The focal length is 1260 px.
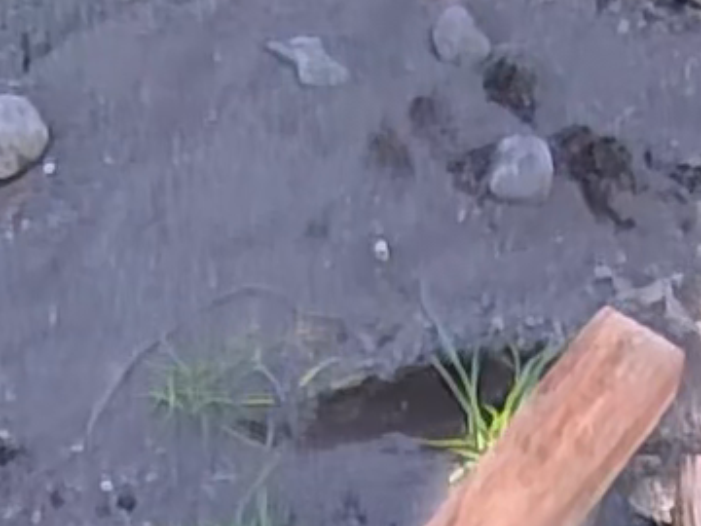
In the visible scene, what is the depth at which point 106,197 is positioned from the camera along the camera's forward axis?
1031 mm

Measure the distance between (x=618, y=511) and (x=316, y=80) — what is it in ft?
1.585

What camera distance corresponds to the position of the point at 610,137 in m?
1.117

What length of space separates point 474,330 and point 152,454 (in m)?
0.250

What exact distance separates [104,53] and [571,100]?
17.07 inches

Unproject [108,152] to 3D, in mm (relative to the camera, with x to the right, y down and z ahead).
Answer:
(-205, -93, 1065)

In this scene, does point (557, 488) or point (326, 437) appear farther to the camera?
point (326, 437)

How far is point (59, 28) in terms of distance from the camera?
1172 mm

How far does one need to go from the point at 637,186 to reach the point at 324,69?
0.302 meters

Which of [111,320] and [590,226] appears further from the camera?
[590,226]

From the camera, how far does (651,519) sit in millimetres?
882

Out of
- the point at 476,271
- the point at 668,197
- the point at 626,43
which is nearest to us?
the point at 476,271

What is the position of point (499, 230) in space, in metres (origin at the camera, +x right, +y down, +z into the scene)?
(0.121, -0.026, 1.018)

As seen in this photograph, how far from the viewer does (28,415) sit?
2.920ft

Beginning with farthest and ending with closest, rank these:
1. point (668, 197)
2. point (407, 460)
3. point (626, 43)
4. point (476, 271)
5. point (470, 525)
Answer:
point (626, 43)
point (668, 197)
point (476, 271)
point (407, 460)
point (470, 525)

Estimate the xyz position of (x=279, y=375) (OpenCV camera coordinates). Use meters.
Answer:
(-0.051, 0.081, 0.909)

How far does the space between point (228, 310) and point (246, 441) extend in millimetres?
115

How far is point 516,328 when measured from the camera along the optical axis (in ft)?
3.098

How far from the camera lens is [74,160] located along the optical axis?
1.056 meters

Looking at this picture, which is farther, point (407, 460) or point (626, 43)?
point (626, 43)

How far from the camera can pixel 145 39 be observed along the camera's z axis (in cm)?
116.5

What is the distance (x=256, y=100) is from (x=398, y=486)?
0.410m

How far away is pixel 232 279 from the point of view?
0.980 m
